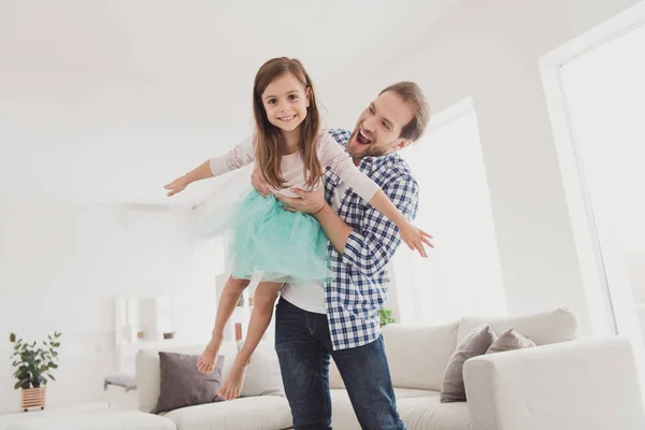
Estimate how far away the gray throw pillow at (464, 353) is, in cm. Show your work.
Edge pixels: (482, 326), (446, 403)
Actual size ≈ 41.2 cm
Size in the image = √((482 - 446)² + (403 - 326)²) = 85 px
Focal length ≈ 540 px
Depth = focal length × actual size / size in the image = 540 × 41.2 / 85 = 261.7 cm
